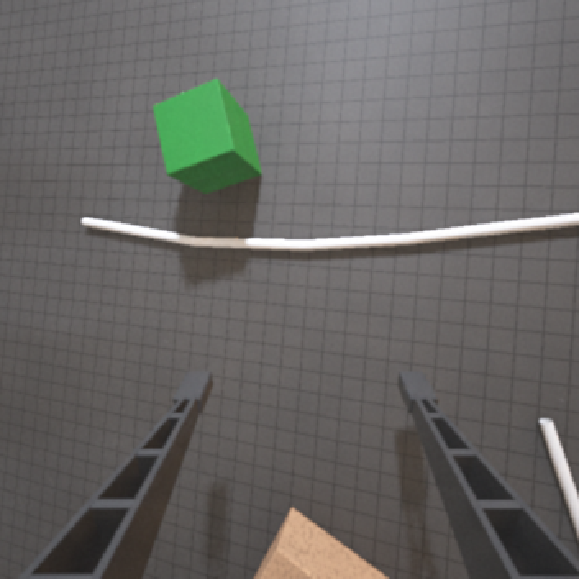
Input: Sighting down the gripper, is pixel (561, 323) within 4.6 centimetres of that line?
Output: Nope
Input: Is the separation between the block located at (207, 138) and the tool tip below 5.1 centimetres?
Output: Nope
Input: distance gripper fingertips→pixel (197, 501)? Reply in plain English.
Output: Straight-line range from the fingertips to pixel (197, 501): 4.1 inches.
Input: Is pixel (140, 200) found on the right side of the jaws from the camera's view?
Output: Nope
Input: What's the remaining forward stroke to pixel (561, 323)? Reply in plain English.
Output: Along the gripper's pointing direction, pixel (561, 323) lies ahead of the fingertips by 0.4 inches.
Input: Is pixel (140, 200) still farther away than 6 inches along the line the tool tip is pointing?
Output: Nope
